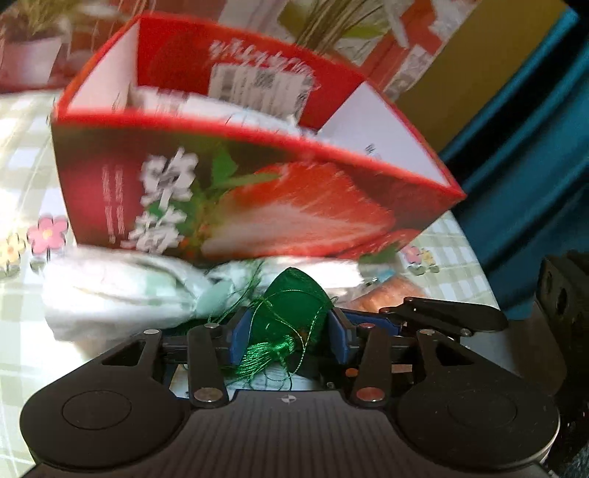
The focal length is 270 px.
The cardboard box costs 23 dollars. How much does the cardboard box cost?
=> The cardboard box costs 23 dollars.
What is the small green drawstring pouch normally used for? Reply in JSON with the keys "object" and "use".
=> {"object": "green drawstring pouch", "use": "holding small items"}
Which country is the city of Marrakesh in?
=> Marrakesh is in Morocco.
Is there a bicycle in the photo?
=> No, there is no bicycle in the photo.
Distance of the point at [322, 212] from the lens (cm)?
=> 17.7 centimeters.
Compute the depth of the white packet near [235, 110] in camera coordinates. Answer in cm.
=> 24.0 centimeters.
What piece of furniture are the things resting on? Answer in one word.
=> Table
